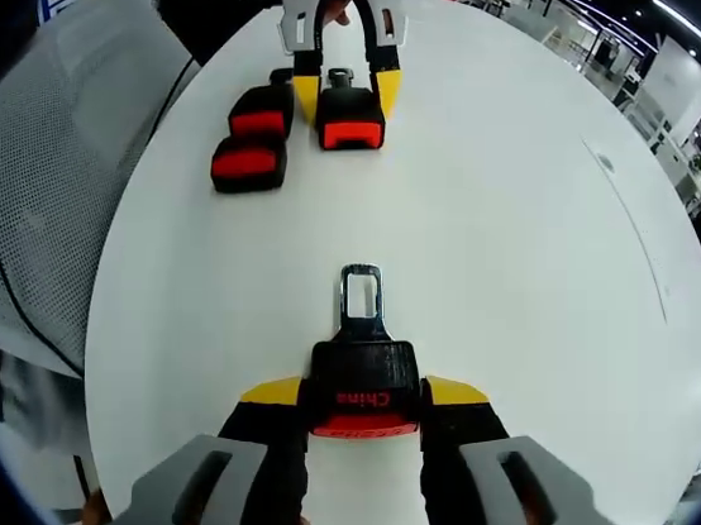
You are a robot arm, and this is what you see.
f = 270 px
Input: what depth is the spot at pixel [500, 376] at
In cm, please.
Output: The spot at pixel [500, 376] sits 13.4 centimeters from the camera.
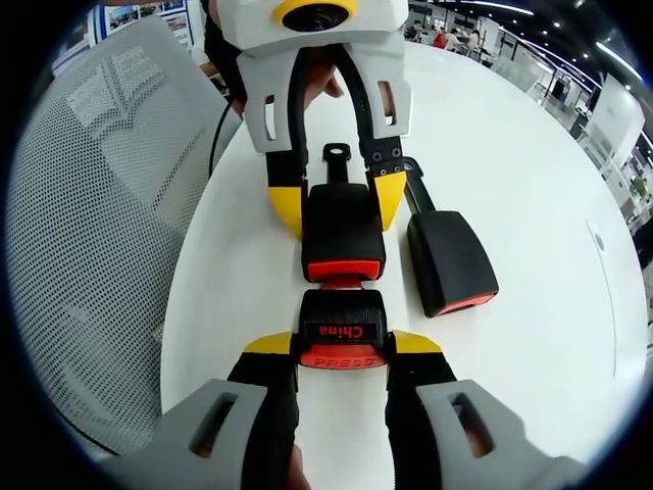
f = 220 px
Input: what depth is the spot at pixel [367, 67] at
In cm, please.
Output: The spot at pixel [367, 67] sits 8.6 centimeters from the camera.
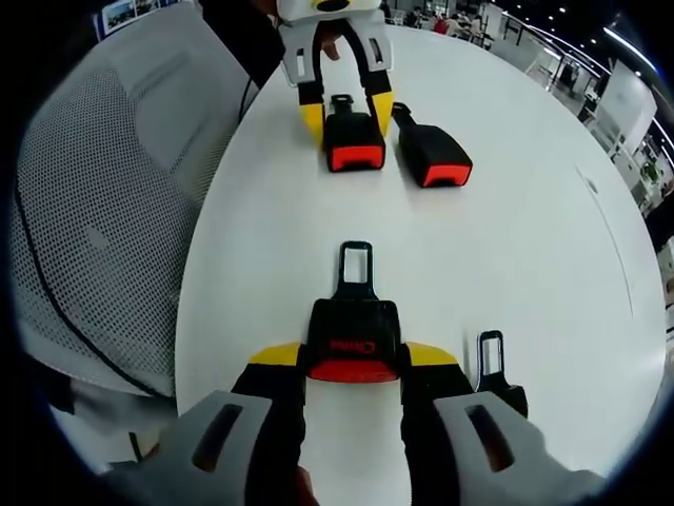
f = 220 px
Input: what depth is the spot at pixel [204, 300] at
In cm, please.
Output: The spot at pixel [204, 300] sits 13.9 centimeters from the camera.
